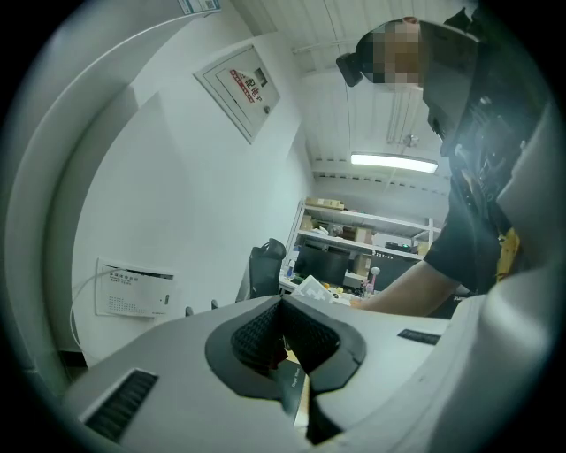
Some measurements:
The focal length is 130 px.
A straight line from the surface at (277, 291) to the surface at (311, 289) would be four feet long.
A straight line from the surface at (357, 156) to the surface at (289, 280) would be six feet long.
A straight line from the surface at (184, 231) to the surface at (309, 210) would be six feet long.
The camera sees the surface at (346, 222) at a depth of seven feet.
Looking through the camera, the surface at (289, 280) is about five feet away.
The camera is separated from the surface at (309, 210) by seven feet.
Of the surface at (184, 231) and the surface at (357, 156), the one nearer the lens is the surface at (184, 231).
